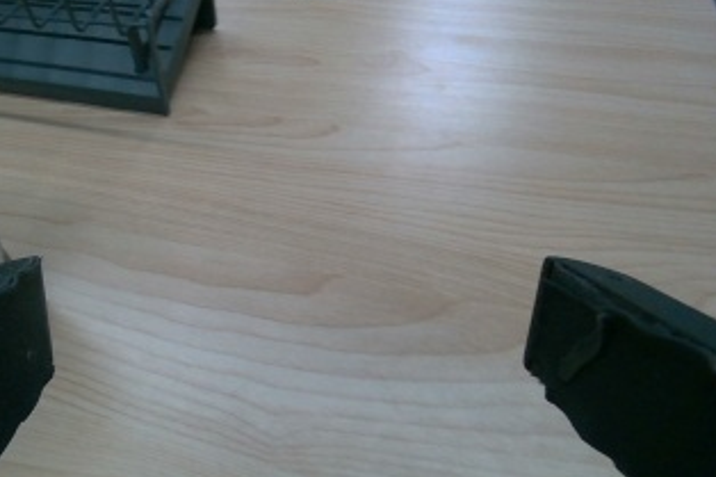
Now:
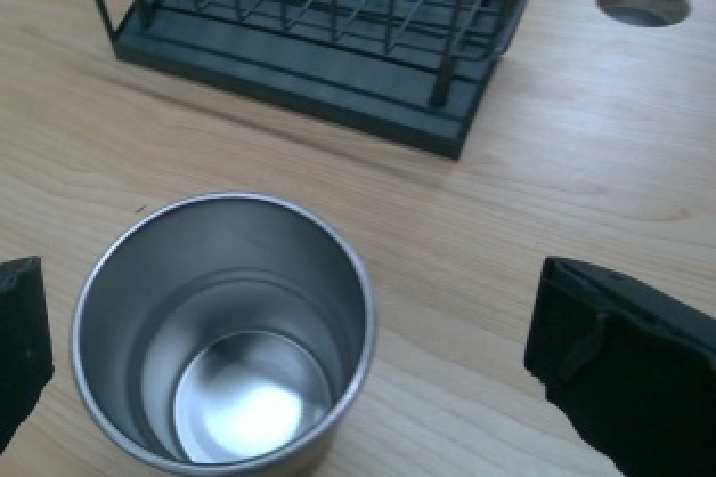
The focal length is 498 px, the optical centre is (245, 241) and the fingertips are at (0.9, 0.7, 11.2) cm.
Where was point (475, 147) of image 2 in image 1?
[183, 102]
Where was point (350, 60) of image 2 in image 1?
[73, 45]
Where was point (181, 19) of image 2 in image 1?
out of view
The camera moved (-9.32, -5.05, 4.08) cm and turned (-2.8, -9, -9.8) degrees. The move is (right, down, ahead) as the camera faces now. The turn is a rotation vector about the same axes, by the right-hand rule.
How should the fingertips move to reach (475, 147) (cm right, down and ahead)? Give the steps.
In image 1: (183, 102)
Lens distortion: small
Without the rotation = (183, 102) rotated by (2.8, 9, 9.8) degrees = (288, 74)
Shift in x = 288 - 475 = -187 px
Pixels from centre = 288 - 245 = 43 px
Depth = (focal length * move right - pixels from centre * move ahead) / shift = (498 * (-9.32) - 43 * 4.08) / (-187) = (-4641.36 - 175.44) / (-187) = -4816.8 / (-187) = 25.8 cm
Right of the camera = (x - centre x) * depth / focal length = (475 - 245) * 25.8 / 498 = 11.9 cm
Down from the camera = (y - centre y) * depth / focal length = (147 - 241) * 25.8 / 498 = -4.9 cm
Offset = (right, down, depth) - fingertips = (11.9, -4.9, 25.8) - (0.9, 0.7, 11.2) = (11.0, -5.6, 14.6) cm
Would the fingertips close on that exact spot? no
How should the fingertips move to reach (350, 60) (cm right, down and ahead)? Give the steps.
In image 1: (73, 45)
Lens distortion: small
Without the rotation = (73, 45) rotated by (2.8, 9, 9.8) degrees = (190, 4)
Shift in x = 190 - 350 = -160 px
Pixels from centre = 190 - 245 = -55 px
Depth = (focal length * move right - pixels from centre * move ahead) / shift = (498 * (-9.32) - (-55) * 4.08) / (-160) = (-4641.36 - (-224.4)) / (-160) = -4416.96 / (-160) = 27.6 cm
Right of the camera = (x - centre x) * depth / focal length = (350 - 245) * 27.6 / 498 = 5.8 cm
Down from the camera = (y - centre y) * depth / focal length = (60 - 241) * 27.6 / 498 = -10.0 cm
Offset = (right, down, depth) - fingertips = (5.8, -10.0, 27.6) - (0.9, 0.7, 11.2) = (4.9, -10.7, 16.4) cm
Would the fingertips close on that exact spot? no
